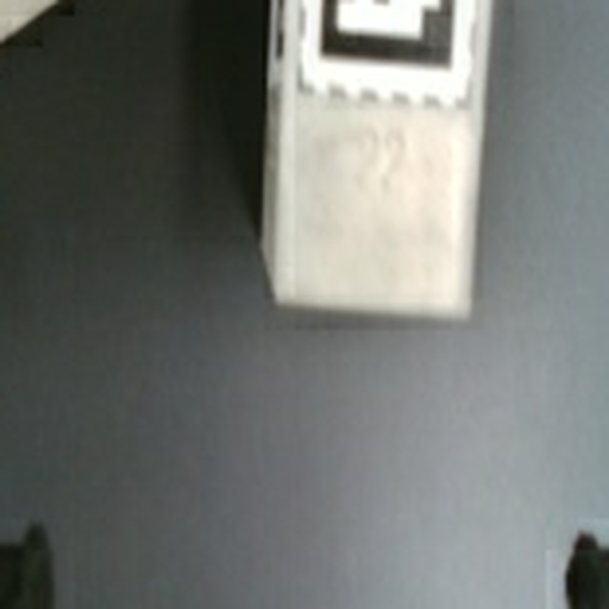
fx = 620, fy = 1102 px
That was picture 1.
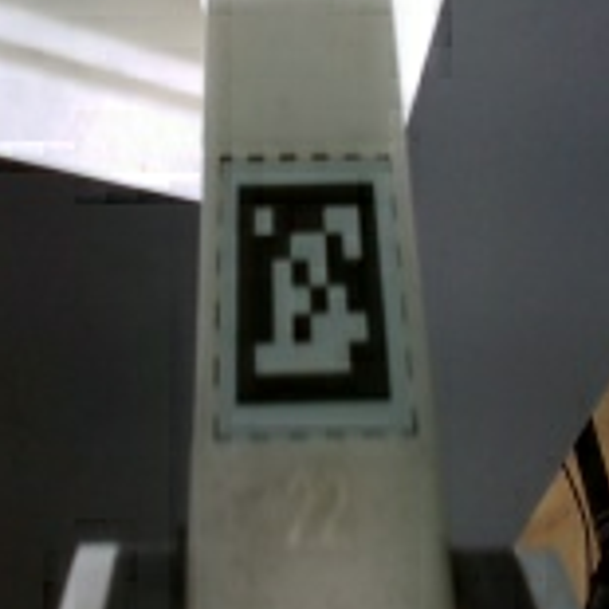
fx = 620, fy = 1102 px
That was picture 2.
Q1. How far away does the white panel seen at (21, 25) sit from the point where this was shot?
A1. 6.4 inches

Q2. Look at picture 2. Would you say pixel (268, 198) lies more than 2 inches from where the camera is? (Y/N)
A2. Y

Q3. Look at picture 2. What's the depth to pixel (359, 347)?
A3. 3.0 inches

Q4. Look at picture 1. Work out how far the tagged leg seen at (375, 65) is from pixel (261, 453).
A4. 2.1 inches

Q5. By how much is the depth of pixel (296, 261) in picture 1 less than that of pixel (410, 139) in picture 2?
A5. 5.4 inches

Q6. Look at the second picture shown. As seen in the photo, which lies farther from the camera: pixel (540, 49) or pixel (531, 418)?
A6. pixel (531, 418)

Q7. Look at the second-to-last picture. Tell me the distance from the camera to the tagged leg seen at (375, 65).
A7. 3.6 inches

